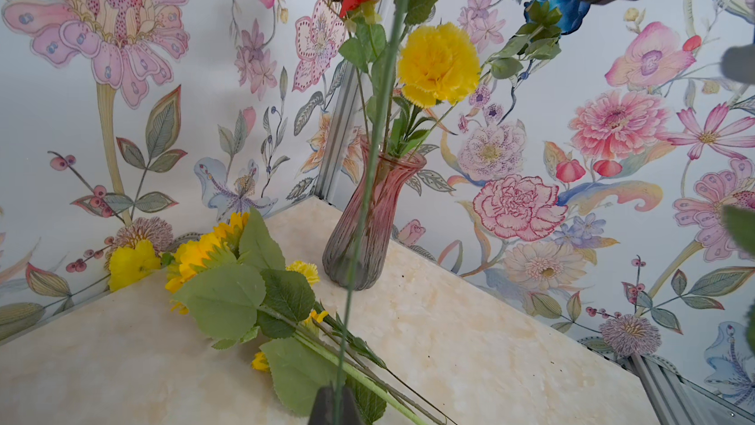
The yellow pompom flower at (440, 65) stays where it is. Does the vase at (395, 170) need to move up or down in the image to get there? up
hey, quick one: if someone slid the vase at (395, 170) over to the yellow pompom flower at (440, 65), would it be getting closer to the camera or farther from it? closer
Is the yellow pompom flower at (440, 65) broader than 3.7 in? no
